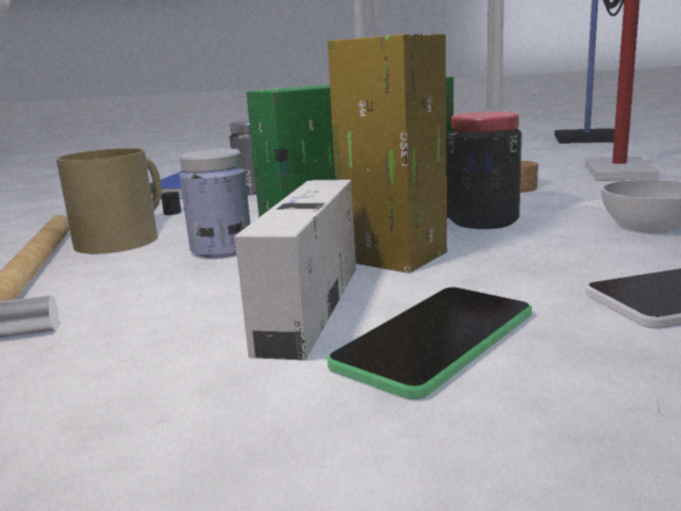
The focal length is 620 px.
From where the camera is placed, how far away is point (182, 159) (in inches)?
23.63

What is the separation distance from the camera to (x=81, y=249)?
26.33 inches

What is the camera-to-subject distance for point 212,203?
60.0 cm

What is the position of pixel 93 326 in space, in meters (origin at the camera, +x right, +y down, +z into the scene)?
(-0.189, 0.054, 0.472)

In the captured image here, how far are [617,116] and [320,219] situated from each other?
64.0 cm

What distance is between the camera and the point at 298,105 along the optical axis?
587 millimetres

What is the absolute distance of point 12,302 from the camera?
45.6 cm

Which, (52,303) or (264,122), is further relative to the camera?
(264,122)

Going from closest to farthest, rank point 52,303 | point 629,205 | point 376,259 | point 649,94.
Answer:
point 52,303 < point 376,259 < point 629,205 < point 649,94

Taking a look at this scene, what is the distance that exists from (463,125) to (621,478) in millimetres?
439

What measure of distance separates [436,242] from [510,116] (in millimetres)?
166

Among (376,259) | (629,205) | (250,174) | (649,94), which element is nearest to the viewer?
(376,259)

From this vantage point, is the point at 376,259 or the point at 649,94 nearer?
the point at 376,259

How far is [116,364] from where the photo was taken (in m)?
0.41

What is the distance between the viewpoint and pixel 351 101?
53.1cm

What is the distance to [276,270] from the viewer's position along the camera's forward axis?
0.38 m

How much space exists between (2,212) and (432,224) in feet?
2.21

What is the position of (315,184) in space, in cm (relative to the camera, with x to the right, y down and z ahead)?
(-2.1, -6.0, 52.3)

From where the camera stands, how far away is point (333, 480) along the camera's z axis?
281mm

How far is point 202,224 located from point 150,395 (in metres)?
0.27

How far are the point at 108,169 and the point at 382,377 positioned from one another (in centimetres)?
42.1

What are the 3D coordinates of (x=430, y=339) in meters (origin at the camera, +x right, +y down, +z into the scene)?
(0.058, 0.054, 0.397)
